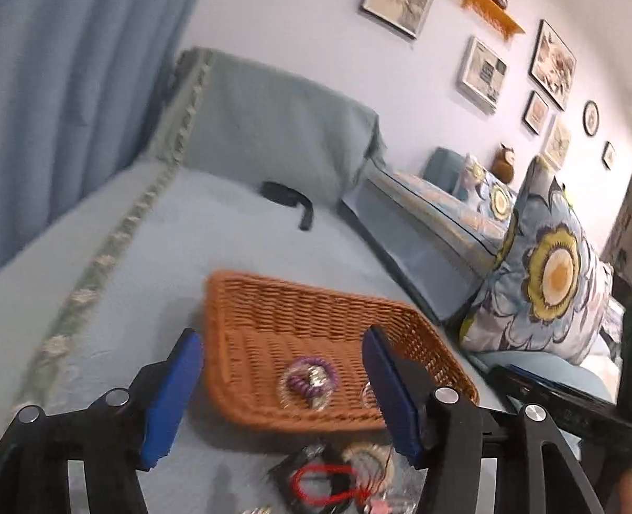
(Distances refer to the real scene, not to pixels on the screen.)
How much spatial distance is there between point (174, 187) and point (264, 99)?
1.703 ft

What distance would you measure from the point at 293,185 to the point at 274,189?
0.122 m

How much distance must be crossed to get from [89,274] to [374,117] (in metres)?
1.209

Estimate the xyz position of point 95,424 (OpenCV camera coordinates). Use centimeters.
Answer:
(-5.6, 4.4, 6.1)

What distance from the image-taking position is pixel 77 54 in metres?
0.398

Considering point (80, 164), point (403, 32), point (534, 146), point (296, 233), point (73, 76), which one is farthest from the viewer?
point (534, 146)

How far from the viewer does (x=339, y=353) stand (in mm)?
374

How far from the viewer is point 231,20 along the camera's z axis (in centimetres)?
101.0

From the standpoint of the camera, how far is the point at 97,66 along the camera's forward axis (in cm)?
45.4

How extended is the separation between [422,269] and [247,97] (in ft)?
2.729

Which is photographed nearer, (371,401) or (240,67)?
(371,401)

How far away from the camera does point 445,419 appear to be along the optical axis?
6.8 cm

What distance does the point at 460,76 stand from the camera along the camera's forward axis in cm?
132.4

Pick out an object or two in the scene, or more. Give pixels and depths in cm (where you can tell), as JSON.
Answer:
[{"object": "black strap", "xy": [290, 200], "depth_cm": 106.1}, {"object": "purple coil band", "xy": [309, 381]}, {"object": "orange wicker basket", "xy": [295, 320], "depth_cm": 38.2}]

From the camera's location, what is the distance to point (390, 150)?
1.440 metres

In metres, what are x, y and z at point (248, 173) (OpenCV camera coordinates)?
(-0.236, -0.296, 1.103)

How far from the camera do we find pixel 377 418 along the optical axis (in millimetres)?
237
